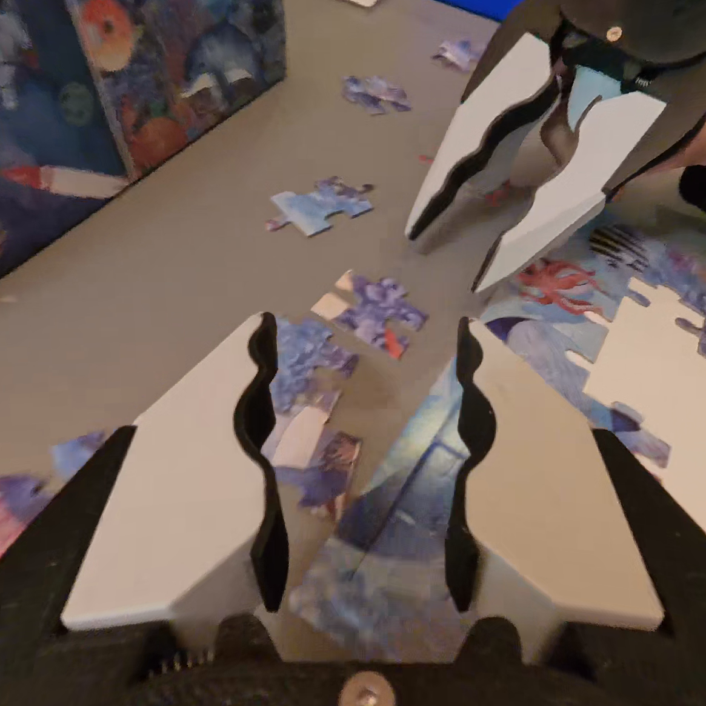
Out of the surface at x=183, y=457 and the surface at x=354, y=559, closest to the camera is the surface at x=183, y=457.
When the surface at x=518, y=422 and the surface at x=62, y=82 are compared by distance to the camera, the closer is the surface at x=518, y=422.
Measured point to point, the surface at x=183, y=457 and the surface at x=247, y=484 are 0.5 inches apart.
